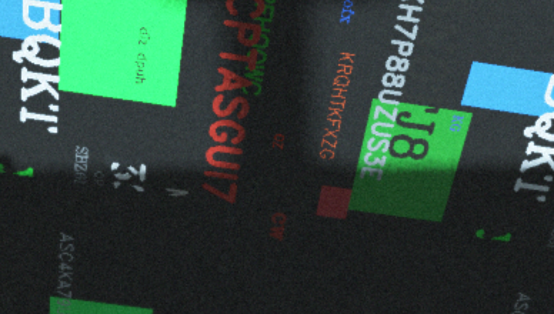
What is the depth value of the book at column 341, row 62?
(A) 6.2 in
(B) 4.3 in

(A) 6.2 in

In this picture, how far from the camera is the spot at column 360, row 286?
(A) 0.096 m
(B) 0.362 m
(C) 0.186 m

(C) 0.186 m

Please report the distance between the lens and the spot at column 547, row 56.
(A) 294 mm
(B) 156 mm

(B) 156 mm

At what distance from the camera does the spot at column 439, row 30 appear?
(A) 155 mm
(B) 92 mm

(A) 155 mm

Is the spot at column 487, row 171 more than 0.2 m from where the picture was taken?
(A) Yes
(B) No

(B) No

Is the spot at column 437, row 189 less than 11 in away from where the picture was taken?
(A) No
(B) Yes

(B) Yes

